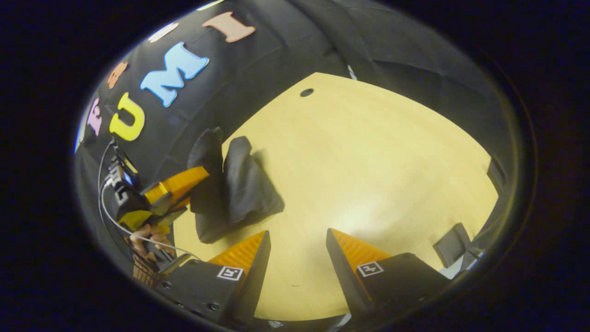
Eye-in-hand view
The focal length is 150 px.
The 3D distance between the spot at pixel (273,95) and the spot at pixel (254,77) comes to 14.9 cm.
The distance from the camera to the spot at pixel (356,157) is 26.0 cm.
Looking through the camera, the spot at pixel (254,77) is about 56.8 cm away.
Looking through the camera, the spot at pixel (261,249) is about 10.7 cm away.
